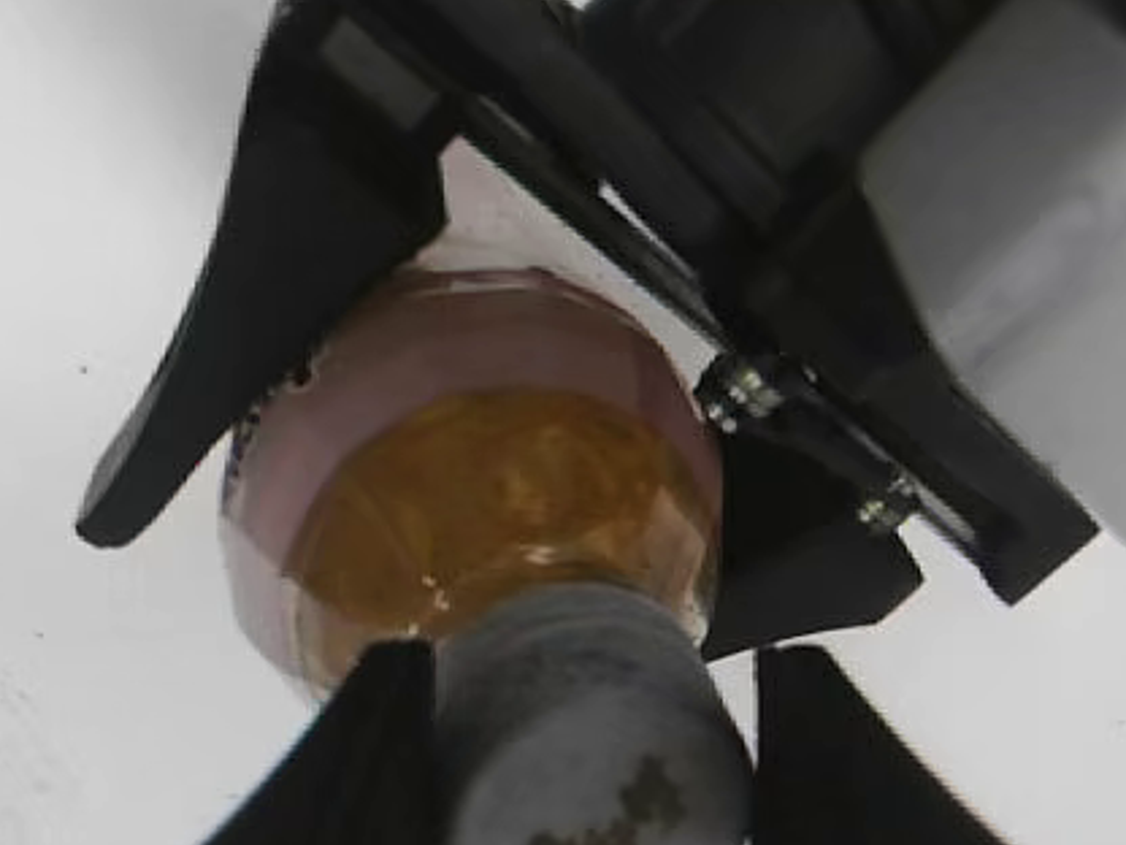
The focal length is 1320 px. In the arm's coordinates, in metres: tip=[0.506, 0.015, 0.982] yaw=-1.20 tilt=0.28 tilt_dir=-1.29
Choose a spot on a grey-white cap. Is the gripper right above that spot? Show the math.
Grey-white cap: at (588, 811)
Going straight down, the gripper lands at: (600, 754)
Offset right in the picture ≈ -0.004 m
Offset up in the picture ≈ 0.006 m, ignoring height (the point only appears below the landing spot because of the viewpoint)
Picture right, in the arm's axes = (cos(yaw), sin(yaw)) = (cos(-1.20), sin(-1.20)) = (0.362, -0.932)
Picture up, in the arm's axes = (-sin(yaw), cos(yaw)) = (0.932, 0.362)
Move = offset right × picture right + offset up × picture up = -0.004 × (0.362, -0.932) + 0.006 × (0.932, 0.362) = (0.004, 0.006) m
Target = tip + move = (0.506, 0.015) + (0.004, 0.006) = (0.510, 0.021) m
Length of the move = √(0.004² + 0.006²) = 0.007 m
Lined up (within 0.02 m)? 0.007 < 0.02, so yes
